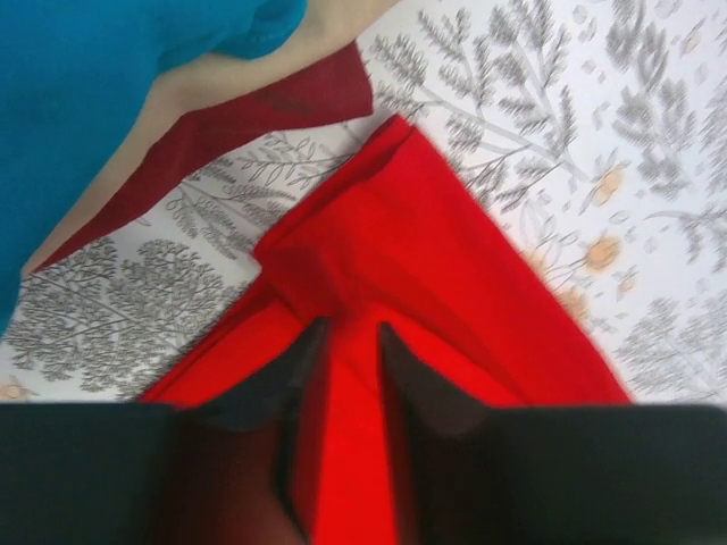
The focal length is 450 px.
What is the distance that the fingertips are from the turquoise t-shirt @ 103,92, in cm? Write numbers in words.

Ten centimetres

